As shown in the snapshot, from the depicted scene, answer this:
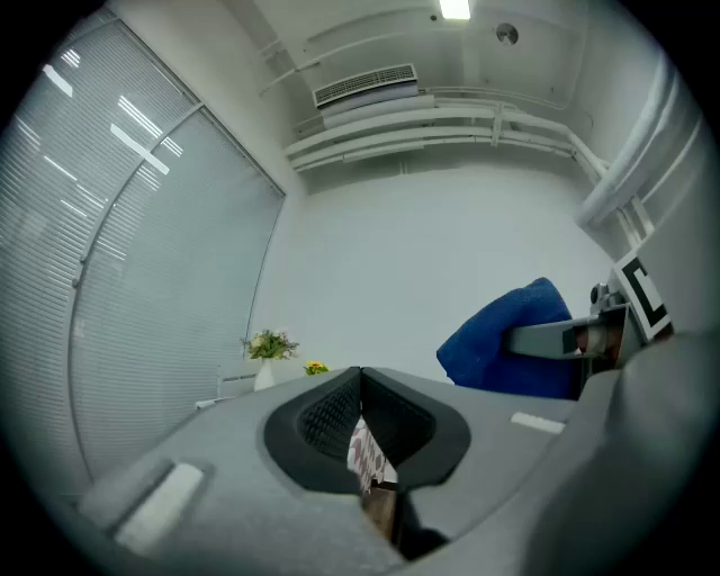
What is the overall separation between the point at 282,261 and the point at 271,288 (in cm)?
27.6

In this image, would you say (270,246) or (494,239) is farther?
(270,246)

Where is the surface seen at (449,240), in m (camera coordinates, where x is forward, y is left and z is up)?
(1.117, -0.653, 0.332)

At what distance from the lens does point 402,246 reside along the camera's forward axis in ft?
4.000

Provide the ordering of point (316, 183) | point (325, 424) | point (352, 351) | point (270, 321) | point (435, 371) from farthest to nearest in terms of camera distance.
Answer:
point (316, 183) > point (270, 321) > point (352, 351) > point (435, 371) > point (325, 424)

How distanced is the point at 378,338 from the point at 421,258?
0.624 metres

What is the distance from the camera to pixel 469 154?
130.8cm

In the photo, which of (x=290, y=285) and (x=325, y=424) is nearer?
(x=325, y=424)

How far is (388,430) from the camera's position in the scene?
2.94 inches

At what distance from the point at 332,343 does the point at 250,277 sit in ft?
2.532

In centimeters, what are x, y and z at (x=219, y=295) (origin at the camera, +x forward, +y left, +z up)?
(89.1, 87.3, -5.8)

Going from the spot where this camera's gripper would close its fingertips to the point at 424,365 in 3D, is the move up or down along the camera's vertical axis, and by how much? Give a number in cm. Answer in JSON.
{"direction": "down", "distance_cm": 42.3}

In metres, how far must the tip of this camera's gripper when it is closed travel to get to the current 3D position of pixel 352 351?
1.050

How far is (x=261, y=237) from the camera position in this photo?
4.016ft

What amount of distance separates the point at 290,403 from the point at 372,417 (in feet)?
0.183

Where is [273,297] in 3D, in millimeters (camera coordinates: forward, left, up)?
(1314, 703, -95)

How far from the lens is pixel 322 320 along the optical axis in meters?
1.218

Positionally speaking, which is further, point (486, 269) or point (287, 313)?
point (287, 313)

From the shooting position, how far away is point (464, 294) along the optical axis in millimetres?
979

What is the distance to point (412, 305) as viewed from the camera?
3.497 ft

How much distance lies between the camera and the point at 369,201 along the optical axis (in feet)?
4.791

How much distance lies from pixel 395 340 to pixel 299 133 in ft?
7.649

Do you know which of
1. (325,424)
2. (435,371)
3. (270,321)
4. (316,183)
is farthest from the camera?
(316,183)

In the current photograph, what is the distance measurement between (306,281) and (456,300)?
1.123 metres

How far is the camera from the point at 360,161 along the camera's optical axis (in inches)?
67.98

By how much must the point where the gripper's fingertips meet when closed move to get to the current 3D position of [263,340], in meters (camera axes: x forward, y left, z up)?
(0.575, 0.435, -0.191)

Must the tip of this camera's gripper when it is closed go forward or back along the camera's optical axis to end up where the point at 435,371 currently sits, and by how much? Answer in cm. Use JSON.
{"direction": "forward", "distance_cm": 78.4}
